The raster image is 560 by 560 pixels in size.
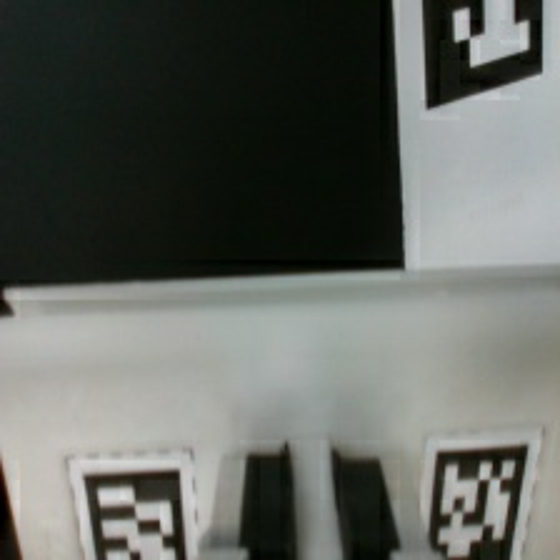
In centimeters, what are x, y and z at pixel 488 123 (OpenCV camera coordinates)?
(7.7, -3.2, 14.9)

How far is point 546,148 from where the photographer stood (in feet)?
0.502

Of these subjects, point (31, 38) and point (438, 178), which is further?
point (438, 178)

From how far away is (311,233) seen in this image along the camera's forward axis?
143mm

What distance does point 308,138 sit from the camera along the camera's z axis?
13.8cm

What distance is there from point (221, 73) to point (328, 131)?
0.039 m

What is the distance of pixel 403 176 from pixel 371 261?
0.069ft

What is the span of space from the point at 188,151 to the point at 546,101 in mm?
134

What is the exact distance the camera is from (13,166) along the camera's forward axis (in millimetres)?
124

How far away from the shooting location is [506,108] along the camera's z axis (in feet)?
0.489

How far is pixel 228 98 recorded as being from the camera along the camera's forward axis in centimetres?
13.2

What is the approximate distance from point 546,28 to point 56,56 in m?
0.170

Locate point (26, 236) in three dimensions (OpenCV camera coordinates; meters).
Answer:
(-0.083, -0.007, 0.128)

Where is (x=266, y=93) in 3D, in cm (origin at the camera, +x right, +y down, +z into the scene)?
(-0.6, -3.5, 13.4)

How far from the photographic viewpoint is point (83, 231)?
131 millimetres

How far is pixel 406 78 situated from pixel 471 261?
0.049m

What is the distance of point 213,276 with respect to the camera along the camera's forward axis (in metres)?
0.140

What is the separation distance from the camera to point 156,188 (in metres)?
0.132

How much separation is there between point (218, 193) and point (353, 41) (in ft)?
0.181

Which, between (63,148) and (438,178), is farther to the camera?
(438,178)

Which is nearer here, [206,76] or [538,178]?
[206,76]
